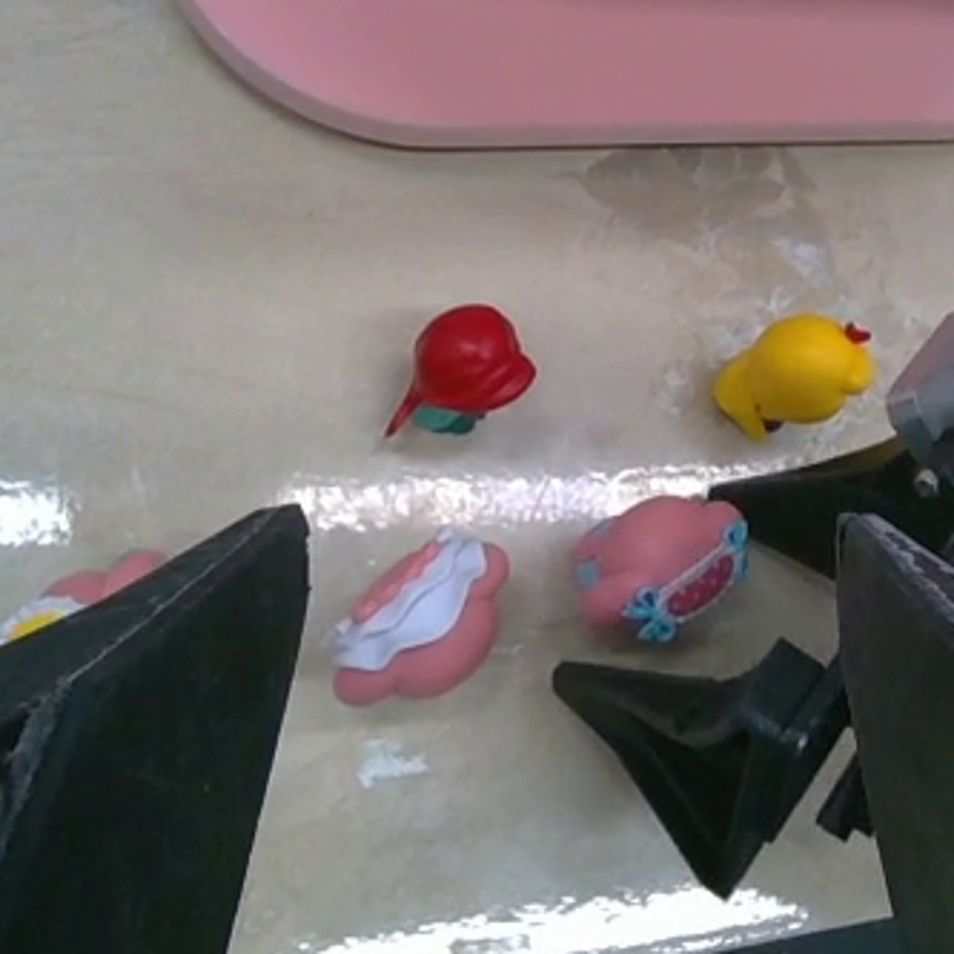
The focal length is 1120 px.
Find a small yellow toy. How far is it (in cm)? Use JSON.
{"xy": [803, 365], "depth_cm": 36.6}
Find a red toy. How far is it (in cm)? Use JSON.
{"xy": [474, 371], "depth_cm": 33.2}
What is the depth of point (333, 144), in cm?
38.9
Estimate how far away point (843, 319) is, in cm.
43.7
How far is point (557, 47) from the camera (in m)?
0.397
